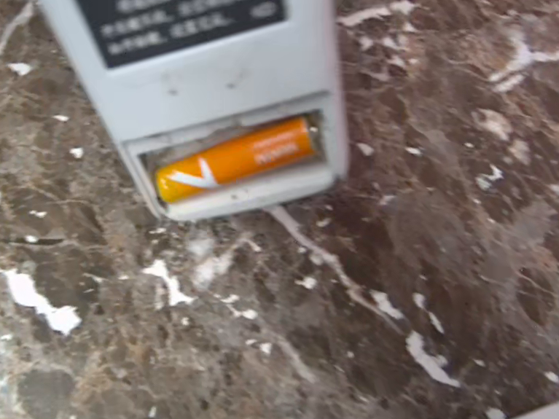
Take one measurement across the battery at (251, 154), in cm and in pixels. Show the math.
True size ≈ 4.2 cm
Edge pixels: (156, 186), (315, 133)
Size in the image = √((315 − 156)² + (186 − 133)²) = 168 px
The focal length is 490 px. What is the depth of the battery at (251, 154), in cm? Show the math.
Distance = focal length × true size / size in the image = 490 × 4.2 / 168 = 12.2 cm
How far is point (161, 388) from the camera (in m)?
0.160
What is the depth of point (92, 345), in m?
0.164
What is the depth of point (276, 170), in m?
0.128
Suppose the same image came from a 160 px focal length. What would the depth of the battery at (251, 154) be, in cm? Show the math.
Distance = focal length × true size / size in the image = 160 × 4.2 / 168 = 4.0 cm
